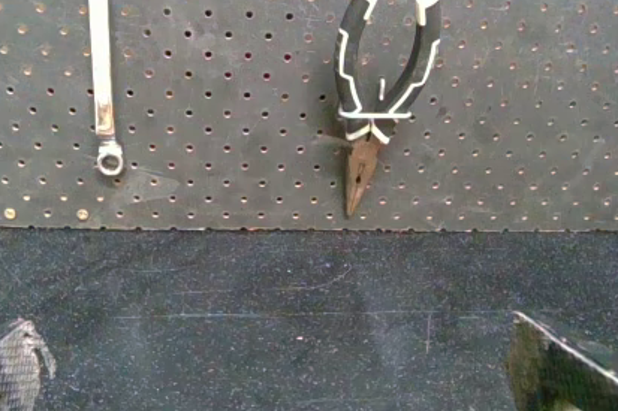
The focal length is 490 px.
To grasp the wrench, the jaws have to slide left.
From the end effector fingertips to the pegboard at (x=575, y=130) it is 34.8 cm.
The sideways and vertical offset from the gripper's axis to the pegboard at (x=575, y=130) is 21.2 cm right and 5.9 cm down.
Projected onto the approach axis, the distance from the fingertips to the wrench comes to 22.6 cm.
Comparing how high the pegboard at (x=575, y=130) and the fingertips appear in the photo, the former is higher.
